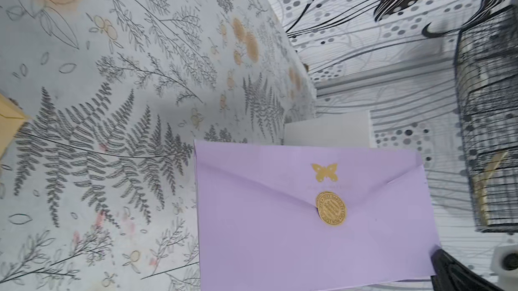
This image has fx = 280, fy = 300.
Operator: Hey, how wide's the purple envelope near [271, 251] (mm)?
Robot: It measures about 109 mm.
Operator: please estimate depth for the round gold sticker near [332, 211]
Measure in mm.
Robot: About 234 mm.
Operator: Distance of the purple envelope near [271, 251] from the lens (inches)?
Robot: 8.2 in, roughly.
